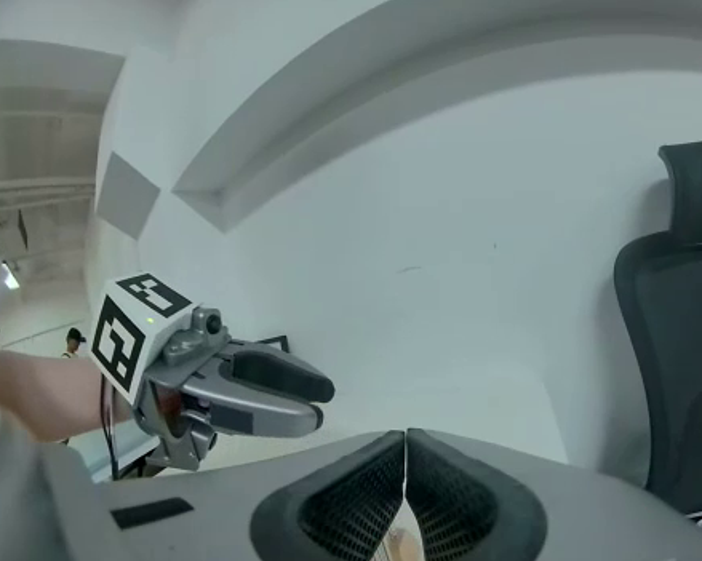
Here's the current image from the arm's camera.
[request] Guess how far the spot at (451, 211) is from the lens.
[reply] 41.3 cm.
[request] How far away from the viewer does the spot at (632, 294) sit?
[reply] 20.2 cm.
[request] What's the z-distance of the spot at (344, 95) from the camera?
[reply] 50.1 cm.
